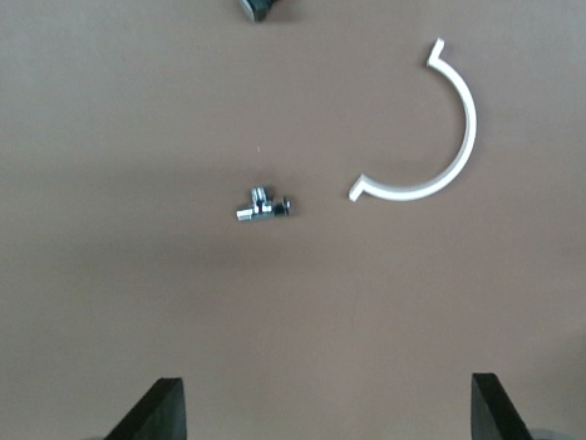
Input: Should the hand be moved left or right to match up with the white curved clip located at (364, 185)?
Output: For the white curved clip located at (364, 185), it's right.
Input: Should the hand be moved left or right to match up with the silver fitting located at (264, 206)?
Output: For the silver fitting located at (264, 206), it's left.
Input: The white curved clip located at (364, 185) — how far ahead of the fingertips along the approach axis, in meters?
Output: About 0.390 m.
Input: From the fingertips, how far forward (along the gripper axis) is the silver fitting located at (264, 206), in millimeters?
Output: Roughly 397 mm ahead of the tips.
